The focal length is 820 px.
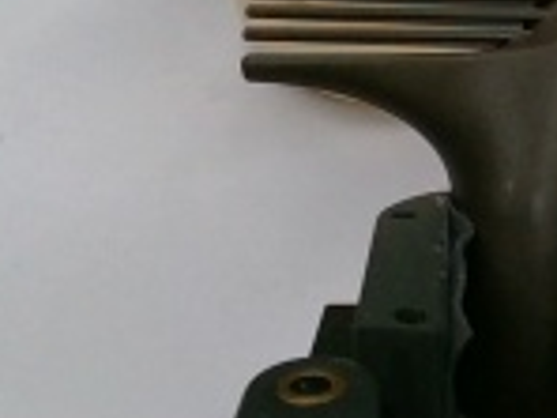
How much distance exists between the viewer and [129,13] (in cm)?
30.3

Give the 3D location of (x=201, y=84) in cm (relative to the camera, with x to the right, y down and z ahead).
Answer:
(-2.2, -3.9, 27.2)

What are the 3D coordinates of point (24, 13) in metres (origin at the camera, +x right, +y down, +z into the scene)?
(-0.083, -0.066, 0.310)

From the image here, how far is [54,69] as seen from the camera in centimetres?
28.7

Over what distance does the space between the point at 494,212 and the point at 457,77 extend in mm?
17

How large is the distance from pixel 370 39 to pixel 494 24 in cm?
1.5

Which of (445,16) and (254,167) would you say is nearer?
(445,16)

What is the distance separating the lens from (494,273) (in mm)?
93

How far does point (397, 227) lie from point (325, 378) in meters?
0.027

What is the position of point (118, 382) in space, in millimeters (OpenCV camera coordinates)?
(-36, 41, 204)

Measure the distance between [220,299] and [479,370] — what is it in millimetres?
129

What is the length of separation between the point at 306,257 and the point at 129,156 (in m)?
0.066

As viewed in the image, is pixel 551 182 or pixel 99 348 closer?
pixel 551 182

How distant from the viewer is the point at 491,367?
9.2 centimetres

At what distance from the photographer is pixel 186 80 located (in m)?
0.275

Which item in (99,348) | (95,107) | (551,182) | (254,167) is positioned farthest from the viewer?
(95,107)

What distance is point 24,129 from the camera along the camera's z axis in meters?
0.270

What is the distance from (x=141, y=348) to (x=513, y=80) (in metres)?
0.139

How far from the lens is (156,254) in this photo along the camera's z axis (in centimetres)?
22.9

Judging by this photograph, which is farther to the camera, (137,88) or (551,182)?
(137,88)

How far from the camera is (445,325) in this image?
77 millimetres

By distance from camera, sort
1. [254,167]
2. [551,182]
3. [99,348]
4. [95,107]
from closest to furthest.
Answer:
[551,182]
[99,348]
[254,167]
[95,107]

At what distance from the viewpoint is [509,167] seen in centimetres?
9.3
